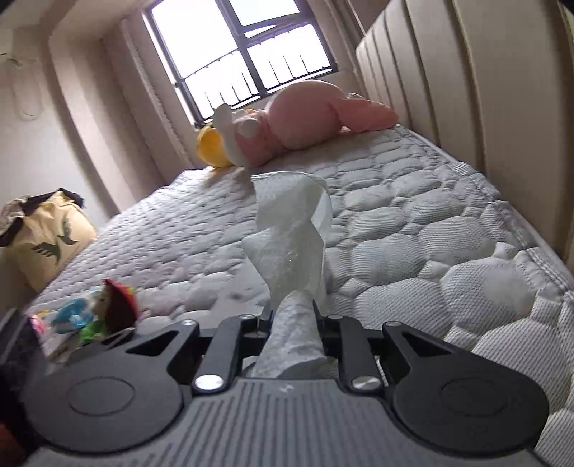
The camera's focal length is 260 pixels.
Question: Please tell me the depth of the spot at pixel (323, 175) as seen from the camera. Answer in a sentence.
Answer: The camera is separated from the spot at pixel (323, 175) by 49.0 cm.

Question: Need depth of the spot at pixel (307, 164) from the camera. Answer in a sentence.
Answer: In camera coordinates, the spot at pixel (307, 164) has a depth of 60.7 cm.

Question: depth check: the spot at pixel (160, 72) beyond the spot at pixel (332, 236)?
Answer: yes

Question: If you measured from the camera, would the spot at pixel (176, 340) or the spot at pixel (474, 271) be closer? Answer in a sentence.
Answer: When the spot at pixel (176, 340) and the spot at pixel (474, 271) are compared by distance to the camera, the closer is the spot at pixel (176, 340).

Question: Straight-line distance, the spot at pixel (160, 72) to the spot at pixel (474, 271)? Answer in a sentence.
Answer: The distance from the spot at pixel (160, 72) to the spot at pixel (474, 271) is 271.8 cm.

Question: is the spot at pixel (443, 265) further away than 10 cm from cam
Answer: yes

